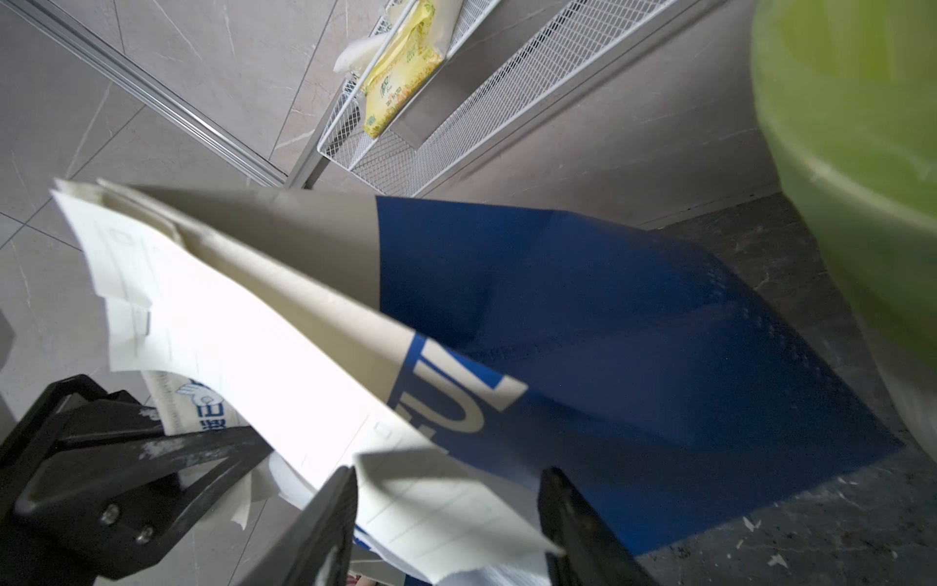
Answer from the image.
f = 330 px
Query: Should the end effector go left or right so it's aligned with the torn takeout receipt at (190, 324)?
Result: Going by the photo, left.
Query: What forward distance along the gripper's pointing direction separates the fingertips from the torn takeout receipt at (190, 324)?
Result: 2.2 cm in the pointing direction.
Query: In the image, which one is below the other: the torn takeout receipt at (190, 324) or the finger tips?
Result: In the image, the finger tips are below the torn takeout receipt at (190, 324).
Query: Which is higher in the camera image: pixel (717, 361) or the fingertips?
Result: In the camera image, pixel (717, 361) appears higher than the fingertips.
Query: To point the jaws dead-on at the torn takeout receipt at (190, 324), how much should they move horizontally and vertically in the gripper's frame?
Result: Shift 8.0 cm left and 3.6 cm up.
